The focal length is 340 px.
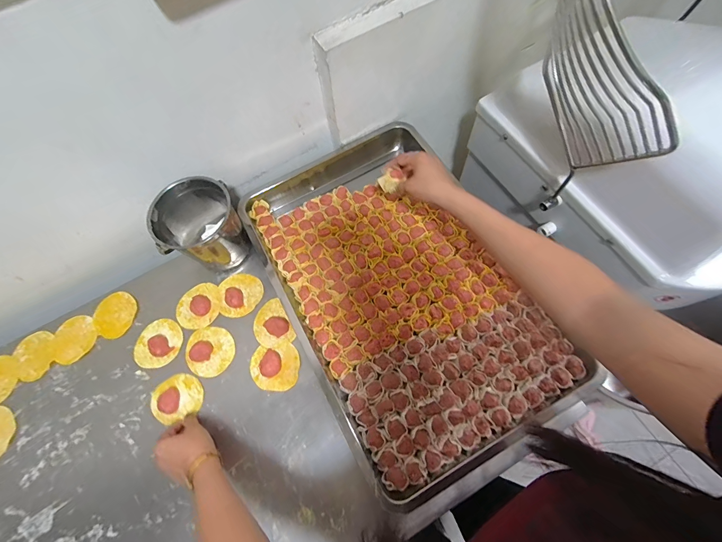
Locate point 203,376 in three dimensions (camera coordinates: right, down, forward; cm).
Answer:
(-26.3, 17.6, 56.1)

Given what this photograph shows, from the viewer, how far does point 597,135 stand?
45.1cm

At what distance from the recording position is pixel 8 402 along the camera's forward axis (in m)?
0.555

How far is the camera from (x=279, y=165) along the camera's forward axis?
0.656 metres

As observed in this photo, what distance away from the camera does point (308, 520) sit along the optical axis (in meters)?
0.477

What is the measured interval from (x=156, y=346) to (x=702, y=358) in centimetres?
67.7

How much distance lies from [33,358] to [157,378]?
22.8 cm

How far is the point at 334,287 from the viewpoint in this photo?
57.6 centimetres

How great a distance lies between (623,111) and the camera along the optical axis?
40.2 centimetres

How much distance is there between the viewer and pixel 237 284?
615 millimetres

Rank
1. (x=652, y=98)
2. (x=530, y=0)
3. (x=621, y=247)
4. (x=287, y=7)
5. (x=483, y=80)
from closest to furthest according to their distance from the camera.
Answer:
(x=652, y=98) < (x=287, y=7) < (x=621, y=247) < (x=530, y=0) < (x=483, y=80)

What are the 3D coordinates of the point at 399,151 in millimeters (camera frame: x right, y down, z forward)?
(81, -250, 701)

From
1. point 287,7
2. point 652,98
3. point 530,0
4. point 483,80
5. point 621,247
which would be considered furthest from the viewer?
point 483,80

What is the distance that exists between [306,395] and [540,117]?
1.980 ft

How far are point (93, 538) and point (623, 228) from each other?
2.986 feet

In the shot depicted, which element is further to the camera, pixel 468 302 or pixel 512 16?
pixel 512 16

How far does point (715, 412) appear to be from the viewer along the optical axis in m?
0.209

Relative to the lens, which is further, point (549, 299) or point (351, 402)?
point (351, 402)

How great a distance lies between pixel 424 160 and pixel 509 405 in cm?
37.6

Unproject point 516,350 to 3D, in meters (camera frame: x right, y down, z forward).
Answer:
(0.239, 0.122, 0.517)

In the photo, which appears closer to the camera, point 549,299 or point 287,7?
point 549,299

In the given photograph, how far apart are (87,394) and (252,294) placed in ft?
1.006

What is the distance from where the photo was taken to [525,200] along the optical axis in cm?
66.2
